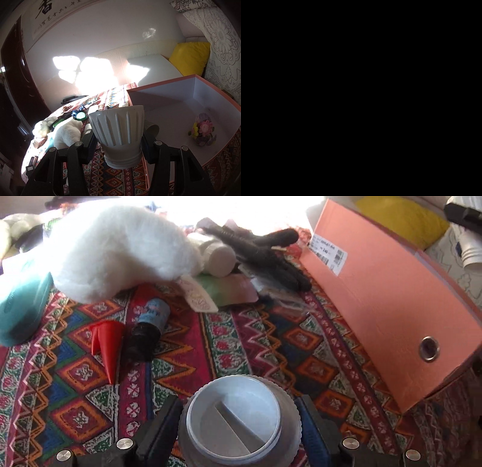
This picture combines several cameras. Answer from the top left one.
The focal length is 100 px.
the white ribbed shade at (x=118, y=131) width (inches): 1.5
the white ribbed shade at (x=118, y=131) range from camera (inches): 2.8
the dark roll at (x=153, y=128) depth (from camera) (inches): 11.8
